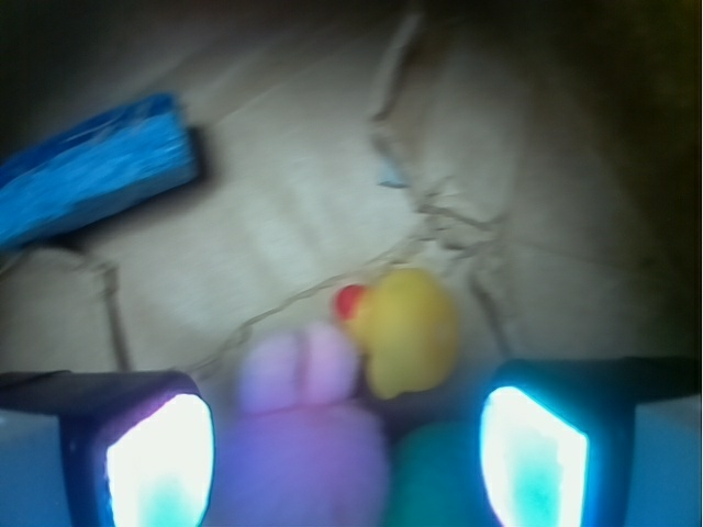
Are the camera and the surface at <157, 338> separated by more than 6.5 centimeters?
yes
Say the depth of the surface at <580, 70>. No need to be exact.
10 centimeters
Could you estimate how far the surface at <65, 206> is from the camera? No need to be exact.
10 centimeters
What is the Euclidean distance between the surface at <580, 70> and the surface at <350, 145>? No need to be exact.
7 centimeters
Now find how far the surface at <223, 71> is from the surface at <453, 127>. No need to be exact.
7 centimeters
